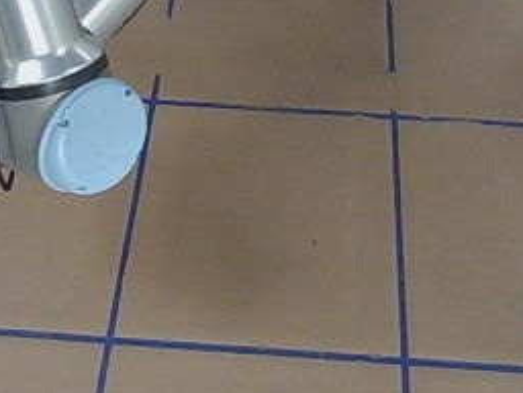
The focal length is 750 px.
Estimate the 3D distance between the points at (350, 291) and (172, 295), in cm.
25.0
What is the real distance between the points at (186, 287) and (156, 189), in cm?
16.8
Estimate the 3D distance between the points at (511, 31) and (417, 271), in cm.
51.6
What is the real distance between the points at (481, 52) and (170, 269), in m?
0.659
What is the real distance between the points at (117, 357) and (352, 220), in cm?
38.9
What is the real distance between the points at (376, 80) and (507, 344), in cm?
47.5
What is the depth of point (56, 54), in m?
0.699
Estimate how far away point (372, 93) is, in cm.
127.0
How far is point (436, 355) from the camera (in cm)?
101.2
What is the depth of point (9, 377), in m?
0.996
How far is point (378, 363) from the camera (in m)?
1.004
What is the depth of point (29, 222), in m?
1.129
